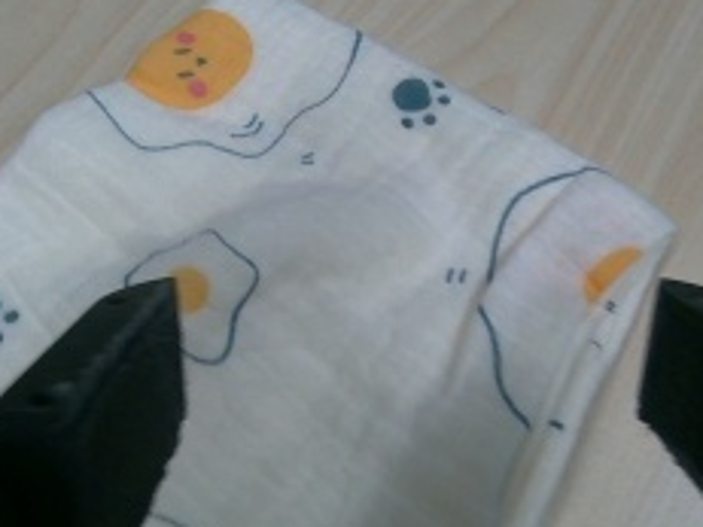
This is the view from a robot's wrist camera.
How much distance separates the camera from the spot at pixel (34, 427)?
The camera is 6.3 cm from the spot at pixel (34, 427).
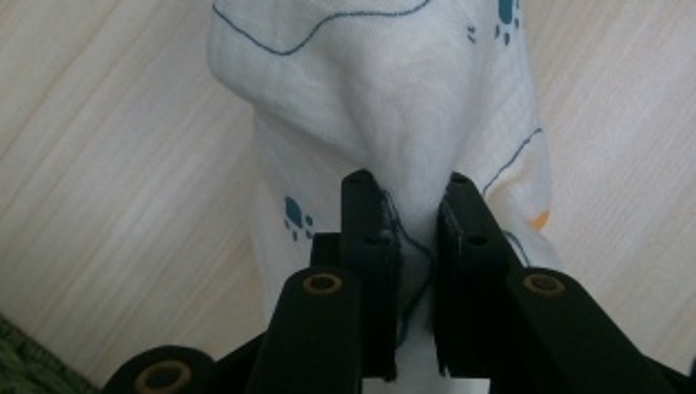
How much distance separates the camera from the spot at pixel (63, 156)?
The camera is 19.7 cm from the spot at pixel (63, 156).
